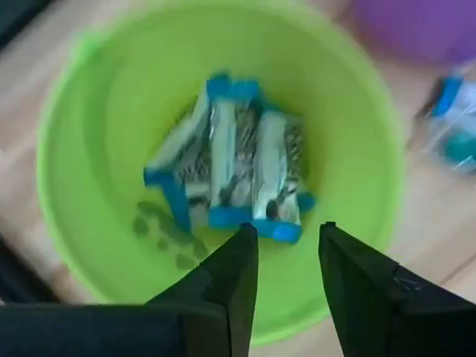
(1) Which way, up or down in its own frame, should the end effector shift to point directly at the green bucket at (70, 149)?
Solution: Up.
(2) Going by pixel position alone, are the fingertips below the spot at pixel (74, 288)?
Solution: No.
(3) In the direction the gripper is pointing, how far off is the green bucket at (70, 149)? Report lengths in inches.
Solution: Approximately 1.6 in.
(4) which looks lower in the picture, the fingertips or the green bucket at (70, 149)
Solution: The fingertips.
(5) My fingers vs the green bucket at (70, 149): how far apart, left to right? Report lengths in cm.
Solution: Left by 9.5 cm.
